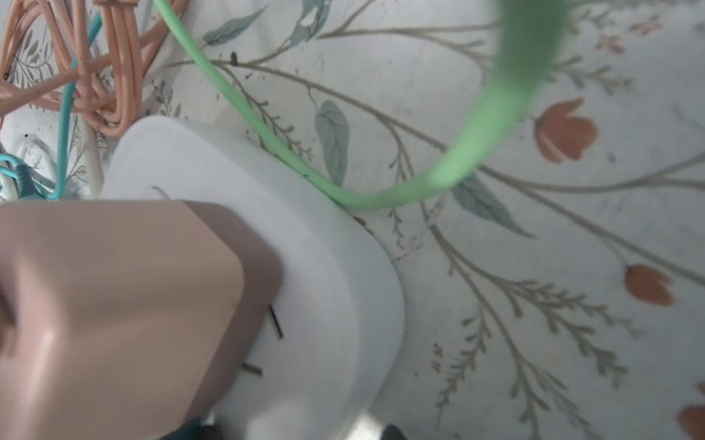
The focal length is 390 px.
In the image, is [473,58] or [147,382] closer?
[147,382]

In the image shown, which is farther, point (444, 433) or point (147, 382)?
point (444, 433)

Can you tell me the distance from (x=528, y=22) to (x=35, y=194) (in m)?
0.23

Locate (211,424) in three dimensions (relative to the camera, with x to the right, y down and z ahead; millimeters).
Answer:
(-35, 47, 91)

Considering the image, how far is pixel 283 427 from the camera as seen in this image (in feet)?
0.27

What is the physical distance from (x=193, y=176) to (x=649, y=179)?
0.315 ft

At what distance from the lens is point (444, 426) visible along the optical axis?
0.10 m

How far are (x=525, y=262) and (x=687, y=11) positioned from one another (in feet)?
0.17

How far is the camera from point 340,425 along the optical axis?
7.8cm

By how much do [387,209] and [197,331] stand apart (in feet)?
0.19

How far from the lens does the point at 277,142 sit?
0.12 meters

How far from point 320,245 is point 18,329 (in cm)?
4.9

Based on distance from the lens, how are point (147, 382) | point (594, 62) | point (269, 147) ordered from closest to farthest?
point (147, 382) → point (594, 62) → point (269, 147)

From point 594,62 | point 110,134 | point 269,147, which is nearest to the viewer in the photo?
point 594,62

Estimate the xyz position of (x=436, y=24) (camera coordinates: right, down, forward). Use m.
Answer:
(0.019, -0.044, 0.098)

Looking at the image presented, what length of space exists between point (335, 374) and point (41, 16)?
0.24 m

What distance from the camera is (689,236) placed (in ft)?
0.26

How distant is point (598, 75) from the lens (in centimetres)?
8.4

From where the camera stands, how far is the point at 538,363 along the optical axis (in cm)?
9.0

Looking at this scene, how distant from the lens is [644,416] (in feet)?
0.27

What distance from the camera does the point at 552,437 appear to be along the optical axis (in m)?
0.09

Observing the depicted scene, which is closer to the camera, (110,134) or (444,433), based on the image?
(444,433)

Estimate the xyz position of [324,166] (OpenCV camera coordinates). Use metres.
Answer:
(-0.009, -0.014, 0.113)
